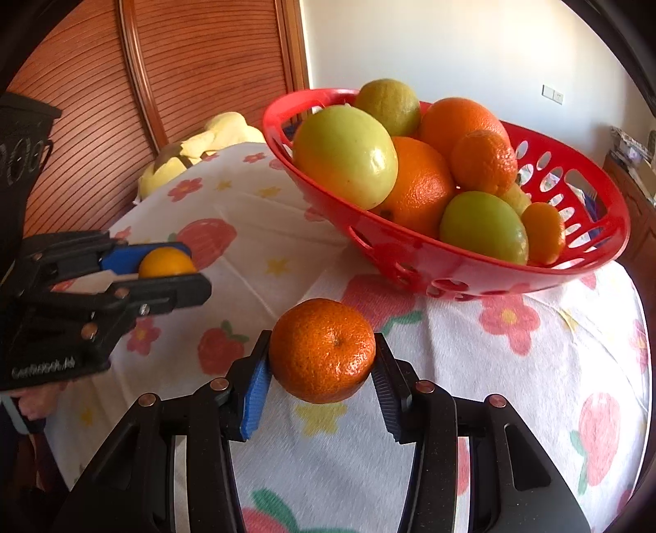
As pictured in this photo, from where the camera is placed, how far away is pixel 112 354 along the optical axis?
0.466ft

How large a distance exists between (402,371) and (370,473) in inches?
2.45

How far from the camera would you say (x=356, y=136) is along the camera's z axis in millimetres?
94

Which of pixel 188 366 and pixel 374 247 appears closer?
pixel 374 247

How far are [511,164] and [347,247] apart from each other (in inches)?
5.27

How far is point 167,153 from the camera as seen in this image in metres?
0.477

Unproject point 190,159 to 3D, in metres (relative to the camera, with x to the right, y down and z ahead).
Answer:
(-0.320, -0.275, 0.515)

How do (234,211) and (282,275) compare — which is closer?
(282,275)

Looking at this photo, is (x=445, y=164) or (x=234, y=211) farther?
(x=234, y=211)

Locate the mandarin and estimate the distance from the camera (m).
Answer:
[322, 351], 0.091 m

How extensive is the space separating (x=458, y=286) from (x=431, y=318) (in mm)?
54

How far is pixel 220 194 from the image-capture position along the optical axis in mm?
272

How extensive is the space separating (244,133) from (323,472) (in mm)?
694

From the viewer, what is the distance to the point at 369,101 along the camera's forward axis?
0.164 m

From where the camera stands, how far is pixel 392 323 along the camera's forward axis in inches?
5.90

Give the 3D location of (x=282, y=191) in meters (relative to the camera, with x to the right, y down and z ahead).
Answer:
(-0.042, -0.087, 0.260)

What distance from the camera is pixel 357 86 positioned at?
161.7cm

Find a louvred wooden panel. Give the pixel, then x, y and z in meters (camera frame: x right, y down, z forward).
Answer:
(205, 82), at (-0.402, -0.660, 0.627)

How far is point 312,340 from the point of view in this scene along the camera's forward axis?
0.305ft
